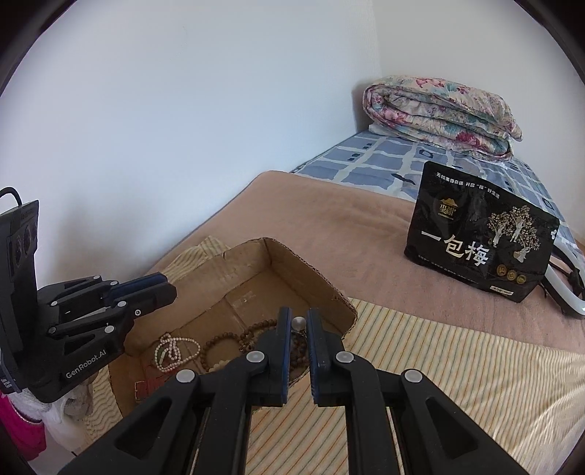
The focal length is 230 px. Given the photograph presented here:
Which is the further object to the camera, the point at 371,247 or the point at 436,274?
the point at 371,247

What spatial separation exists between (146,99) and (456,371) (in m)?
0.600

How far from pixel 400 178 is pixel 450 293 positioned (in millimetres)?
373

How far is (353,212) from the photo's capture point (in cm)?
42.1

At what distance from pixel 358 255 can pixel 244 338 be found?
0.206 metres

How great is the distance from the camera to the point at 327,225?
15.75 inches

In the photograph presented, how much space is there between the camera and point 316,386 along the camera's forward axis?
0.226 feet

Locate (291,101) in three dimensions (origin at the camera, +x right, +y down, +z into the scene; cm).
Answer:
(-0.7, -44.2, 54.5)

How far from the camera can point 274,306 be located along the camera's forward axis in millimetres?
277

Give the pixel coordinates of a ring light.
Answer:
(563,289)

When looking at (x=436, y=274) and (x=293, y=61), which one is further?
(x=293, y=61)

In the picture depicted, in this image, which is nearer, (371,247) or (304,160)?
(371,247)

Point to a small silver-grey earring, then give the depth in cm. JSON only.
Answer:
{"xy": [299, 322], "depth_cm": 12.9}

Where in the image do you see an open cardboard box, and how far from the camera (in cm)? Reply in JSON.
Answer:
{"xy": [311, 281], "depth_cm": 25.0}

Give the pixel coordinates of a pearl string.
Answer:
(172,353)

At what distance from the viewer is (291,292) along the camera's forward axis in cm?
29.0

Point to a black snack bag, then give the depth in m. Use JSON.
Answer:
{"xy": [479, 238], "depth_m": 0.230}

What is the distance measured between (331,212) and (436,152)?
2.129 feet

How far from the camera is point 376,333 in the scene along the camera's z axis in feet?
0.793

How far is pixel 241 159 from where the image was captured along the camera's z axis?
494 mm

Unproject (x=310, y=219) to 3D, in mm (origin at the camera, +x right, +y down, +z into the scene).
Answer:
(31, -65, 418)

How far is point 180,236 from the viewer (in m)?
0.430
